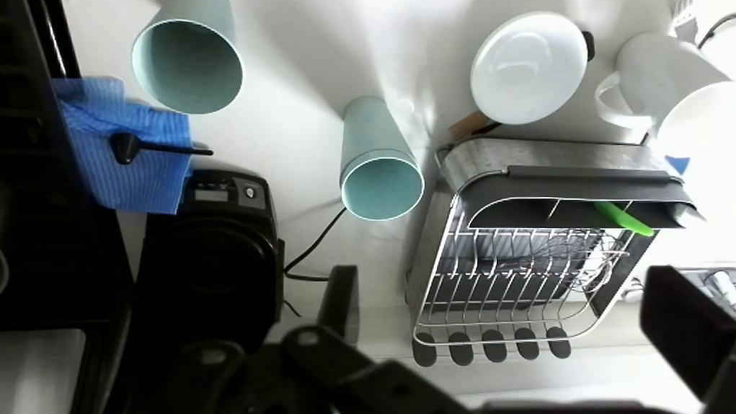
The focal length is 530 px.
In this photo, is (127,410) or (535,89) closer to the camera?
(127,410)

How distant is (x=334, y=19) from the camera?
1.880 feet

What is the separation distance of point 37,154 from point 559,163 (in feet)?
1.90

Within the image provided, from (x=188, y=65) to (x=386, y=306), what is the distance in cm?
53.9

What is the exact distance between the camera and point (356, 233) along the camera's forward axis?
0.79 meters

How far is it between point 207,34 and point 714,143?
0.55 meters

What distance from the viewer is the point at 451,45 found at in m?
0.61

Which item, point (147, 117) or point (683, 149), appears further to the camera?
point (147, 117)

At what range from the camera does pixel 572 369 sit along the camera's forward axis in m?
0.90

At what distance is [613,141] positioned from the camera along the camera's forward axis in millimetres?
719

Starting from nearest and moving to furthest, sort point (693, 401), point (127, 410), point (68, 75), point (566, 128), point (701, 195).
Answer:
1. point (127, 410)
2. point (68, 75)
3. point (566, 128)
4. point (701, 195)
5. point (693, 401)

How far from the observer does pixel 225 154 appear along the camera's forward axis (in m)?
0.67

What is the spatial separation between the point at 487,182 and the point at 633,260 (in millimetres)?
323

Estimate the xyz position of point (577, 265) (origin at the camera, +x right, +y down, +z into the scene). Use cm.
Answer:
(33.6, 9.4, 82.5)

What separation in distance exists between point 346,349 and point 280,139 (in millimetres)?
570

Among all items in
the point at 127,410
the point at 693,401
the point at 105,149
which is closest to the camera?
the point at 127,410

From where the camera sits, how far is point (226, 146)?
2.162ft

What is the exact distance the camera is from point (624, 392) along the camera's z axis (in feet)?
2.88

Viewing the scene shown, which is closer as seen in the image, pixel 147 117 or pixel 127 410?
pixel 127 410

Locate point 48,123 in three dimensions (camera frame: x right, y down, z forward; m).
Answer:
(-0.329, -0.086, 0.575)

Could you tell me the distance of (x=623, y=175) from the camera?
0.60 m

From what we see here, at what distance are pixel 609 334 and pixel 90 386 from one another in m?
0.83

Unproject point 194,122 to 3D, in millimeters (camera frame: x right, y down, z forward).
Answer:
(-200, -98, 632)
